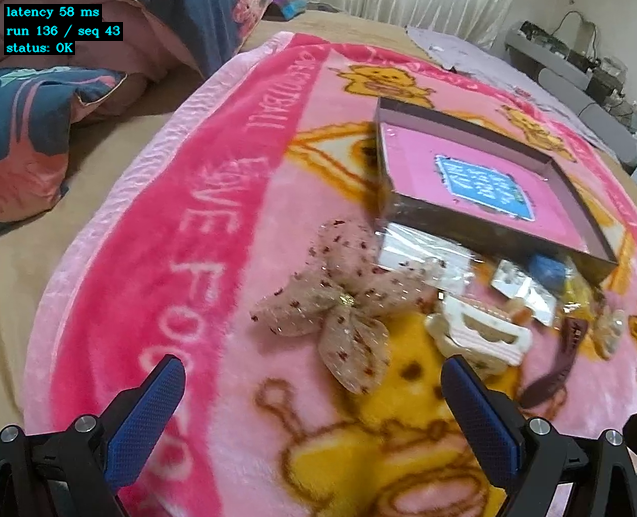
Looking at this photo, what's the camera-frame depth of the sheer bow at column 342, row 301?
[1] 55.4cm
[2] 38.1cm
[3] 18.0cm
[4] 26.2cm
[3]
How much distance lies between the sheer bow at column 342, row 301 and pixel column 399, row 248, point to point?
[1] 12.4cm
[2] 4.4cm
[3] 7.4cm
[3]
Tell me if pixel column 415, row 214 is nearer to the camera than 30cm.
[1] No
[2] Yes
[2]
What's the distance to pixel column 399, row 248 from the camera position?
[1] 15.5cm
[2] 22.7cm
[2]
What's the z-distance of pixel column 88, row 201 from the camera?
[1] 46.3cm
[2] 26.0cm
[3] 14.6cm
[2]
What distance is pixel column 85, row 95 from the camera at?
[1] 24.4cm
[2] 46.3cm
[1]
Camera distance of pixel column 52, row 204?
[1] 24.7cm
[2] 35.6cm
[1]
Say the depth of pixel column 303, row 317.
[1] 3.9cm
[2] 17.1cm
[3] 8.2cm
[2]
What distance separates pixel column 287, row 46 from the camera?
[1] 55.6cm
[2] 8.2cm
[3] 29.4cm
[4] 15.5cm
[1]
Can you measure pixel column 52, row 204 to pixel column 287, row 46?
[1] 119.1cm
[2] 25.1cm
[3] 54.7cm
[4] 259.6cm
[3]
